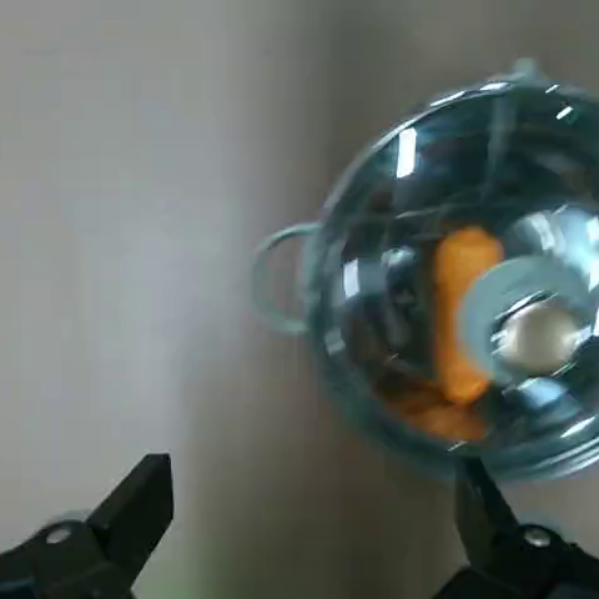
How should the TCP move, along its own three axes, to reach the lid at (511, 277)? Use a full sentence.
In the end effector's frame, the offset from the fingertips to the lid at (511, 277) is 8.9cm right, 5.4cm up and 8.9cm forward.
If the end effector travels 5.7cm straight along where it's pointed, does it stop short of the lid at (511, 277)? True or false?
true
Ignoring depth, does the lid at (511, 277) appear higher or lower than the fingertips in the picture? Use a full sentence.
In the picture, the lid at (511, 277) appears higher than the fingertips.
